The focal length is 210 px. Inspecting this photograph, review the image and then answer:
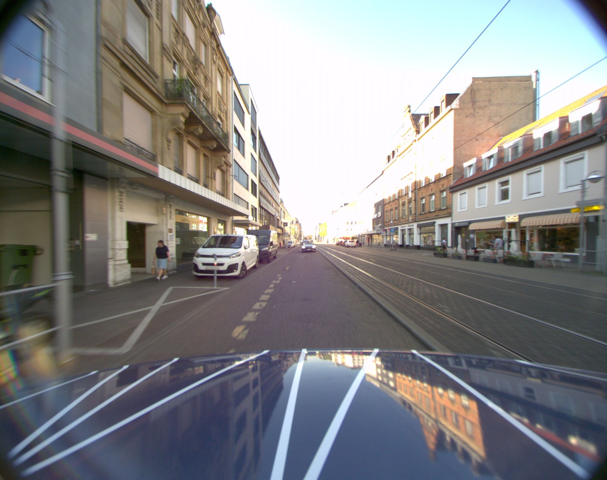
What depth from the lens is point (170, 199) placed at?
9.83m

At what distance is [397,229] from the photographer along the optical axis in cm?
3852

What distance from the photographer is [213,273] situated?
7.89 meters

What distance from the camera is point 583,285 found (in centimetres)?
788

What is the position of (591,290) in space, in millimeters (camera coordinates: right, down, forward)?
(9349, 1574, 6937)

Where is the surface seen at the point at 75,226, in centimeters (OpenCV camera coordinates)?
(-646, -46, 599)

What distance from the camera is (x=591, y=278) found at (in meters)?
9.13

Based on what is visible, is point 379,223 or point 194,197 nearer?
point 194,197

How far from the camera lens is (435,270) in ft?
35.9

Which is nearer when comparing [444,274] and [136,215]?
[136,215]

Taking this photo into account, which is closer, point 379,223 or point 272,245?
point 272,245

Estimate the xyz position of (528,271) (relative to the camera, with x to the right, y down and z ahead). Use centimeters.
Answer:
(1196, 152, 1138)

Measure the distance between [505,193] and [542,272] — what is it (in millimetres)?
11292

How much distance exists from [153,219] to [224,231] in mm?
7857

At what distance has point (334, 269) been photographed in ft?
38.7

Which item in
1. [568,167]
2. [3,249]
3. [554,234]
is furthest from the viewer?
[554,234]

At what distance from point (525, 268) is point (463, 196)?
13340mm

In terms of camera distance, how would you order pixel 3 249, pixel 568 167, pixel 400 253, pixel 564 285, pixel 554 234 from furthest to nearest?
pixel 400 253 > pixel 554 234 > pixel 568 167 > pixel 564 285 > pixel 3 249

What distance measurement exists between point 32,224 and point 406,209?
37.9m

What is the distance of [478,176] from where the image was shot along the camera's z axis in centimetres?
1998

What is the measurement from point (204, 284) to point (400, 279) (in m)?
7.64

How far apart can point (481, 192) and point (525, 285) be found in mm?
17280

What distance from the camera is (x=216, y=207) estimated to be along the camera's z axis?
12.8 meters
